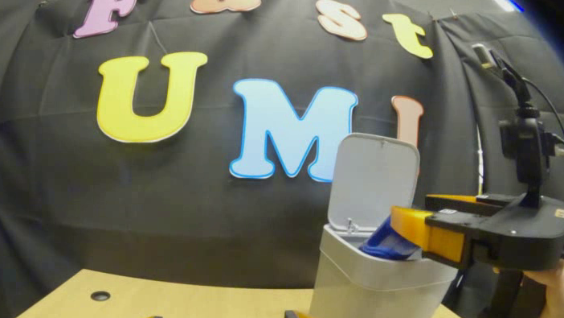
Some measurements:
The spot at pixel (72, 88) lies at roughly 56 centimeters from the camera.
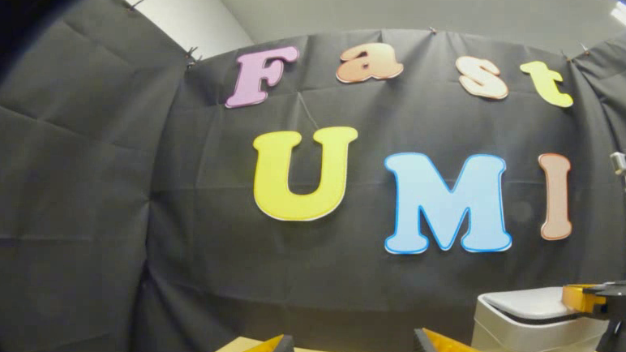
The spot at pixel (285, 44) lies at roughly 97 centimeters from the camera.
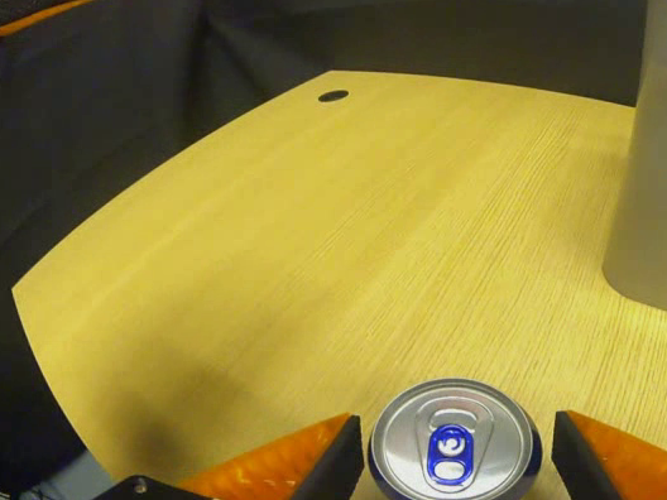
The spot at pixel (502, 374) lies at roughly 22 centimeters from the camera.
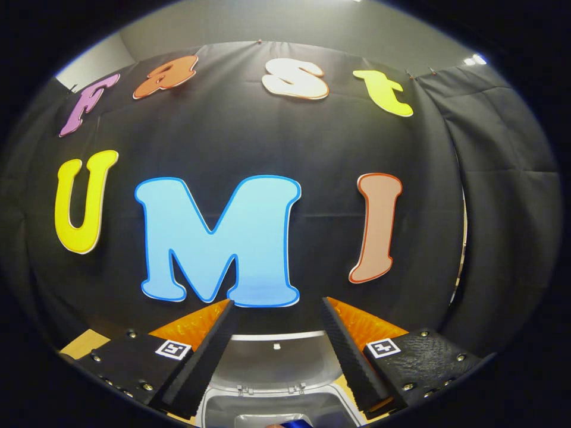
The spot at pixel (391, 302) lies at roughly 46 centimeters from the camera.
